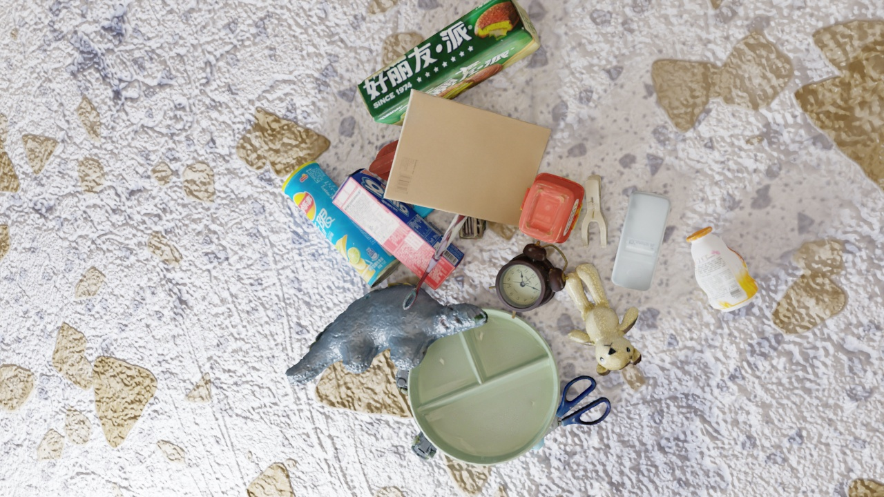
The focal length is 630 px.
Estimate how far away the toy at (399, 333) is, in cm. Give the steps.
Edge pixels: (287, 375), (486, 315)
Real size ≈ 31.4 cm
Size in pixels = √((486 - 287)² + (375 - 315)²) = 208 px
Depth = focal length · real size / size in pixels = 630 · 31.4 / 208 = 95.1 cm
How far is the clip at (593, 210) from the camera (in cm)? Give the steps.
Edge pixels: (600, 176), (600, 245)
Real size ≈ 9.6 cm
Size in pixels = 245 - 176 = 69 px
Depth = focal length · real size / size in pixels = 630 · 9.6 / 69 = 87.7 cm
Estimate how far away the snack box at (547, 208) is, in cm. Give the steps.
Edge pixels: (562, 177), (540, 241)
Real size ≈ 9.3 cm
Size in pixels = √((562 - 540)² + (241 - 177)²) = 68 px
Depth = focal length · real size / size in pixels = 630 · 9.3 / 68 = 86.2 cm
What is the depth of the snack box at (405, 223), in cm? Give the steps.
Edge pixels: (344, 180), (449, 275)
Real size ≈ 21.1 cm
Size in pixels = √((449 - 344)² + (275 - 180)²) = 142 px
Depth = focal length · real size / size in pixels = 630 · 21.1 / 142 = 93.6 cm
